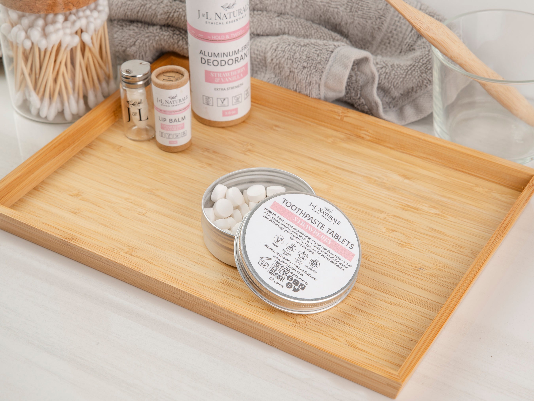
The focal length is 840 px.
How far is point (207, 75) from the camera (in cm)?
52.3
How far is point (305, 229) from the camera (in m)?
0.448
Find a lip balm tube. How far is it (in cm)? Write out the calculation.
Pixel: (172, 108)
Opposite edges: (169, 65), (174, 150)
Size in the image = sqrt((174 - 169)^2 + (150 - 65)^2) = 85 px
Actual size: about 5.2 cm
Distance from the camera = focal length * actual size / size in the image = 840 * 5.2 / 85 = 51.4 cm
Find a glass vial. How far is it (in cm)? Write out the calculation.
Pixel: (136, 100)
Opposite edges: (133, 60), (140, 140)
Size in the image = sqrt((140 - 133)^2 + (140 - 60)^2) = 80 px
Actual size: about 4.9 cm
Distance from the camera = focal length * actual size / size in the image = 840 * 4.9 / 80 = 51.5 cm
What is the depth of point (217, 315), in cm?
43.8
